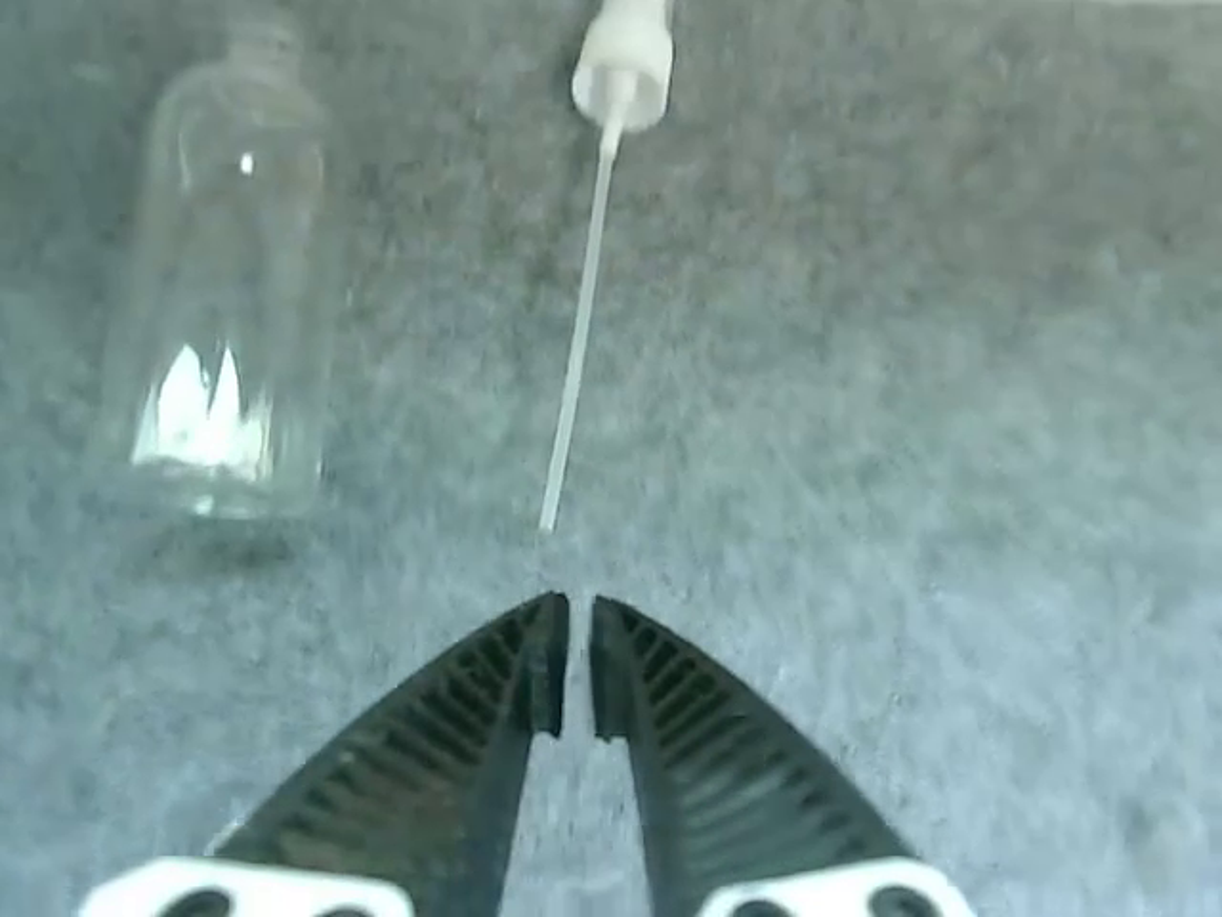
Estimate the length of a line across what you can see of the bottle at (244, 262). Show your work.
Actual span ≈ 5.0 cm
Endpoints: (130, 250), (333, 273)
Span in the image = sqrt((333 - 130)^2 + (273 - 250)^2) = 204 px
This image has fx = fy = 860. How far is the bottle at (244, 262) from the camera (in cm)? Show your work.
Depth = focal length * actual span / span in the image = 860 * 5.0 / 204 = 21.1 cm
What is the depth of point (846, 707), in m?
0.19
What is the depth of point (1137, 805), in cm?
19.0
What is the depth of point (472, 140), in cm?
22.3
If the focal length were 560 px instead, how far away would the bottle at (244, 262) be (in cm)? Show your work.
Depth = focal length * actual span / span in the image = 560 * 5.0 / 204 = 13.7 cm
